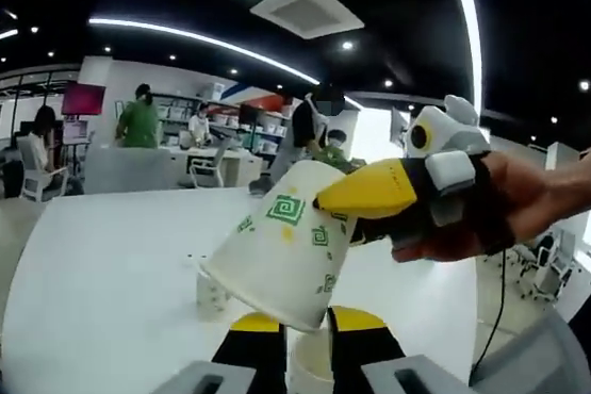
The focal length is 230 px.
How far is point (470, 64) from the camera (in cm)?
234.6
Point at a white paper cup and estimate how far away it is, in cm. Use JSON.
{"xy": [280, 262], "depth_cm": 9.4}
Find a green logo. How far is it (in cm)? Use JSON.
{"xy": [288, 209], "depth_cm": 10.8}
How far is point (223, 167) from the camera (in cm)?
316.5
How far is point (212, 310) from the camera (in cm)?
30.5
